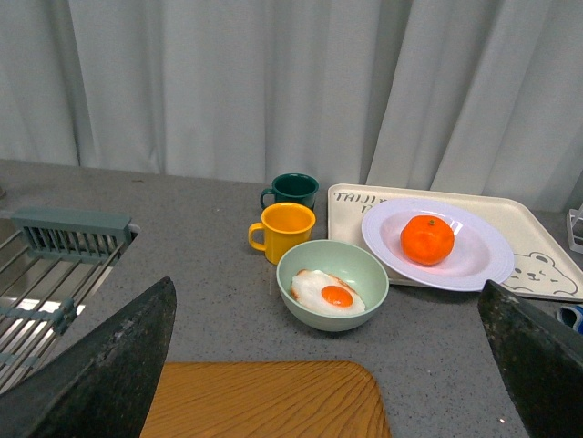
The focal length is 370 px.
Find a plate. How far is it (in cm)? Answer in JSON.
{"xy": [480, 257], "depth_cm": 56.4}
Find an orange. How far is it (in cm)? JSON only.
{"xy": [428, 237], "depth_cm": 51.9}
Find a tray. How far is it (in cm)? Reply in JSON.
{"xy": [545, 274], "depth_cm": 55.7}
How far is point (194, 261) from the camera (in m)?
0.539
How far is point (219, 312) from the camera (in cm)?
45.8
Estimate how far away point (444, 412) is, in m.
0.361
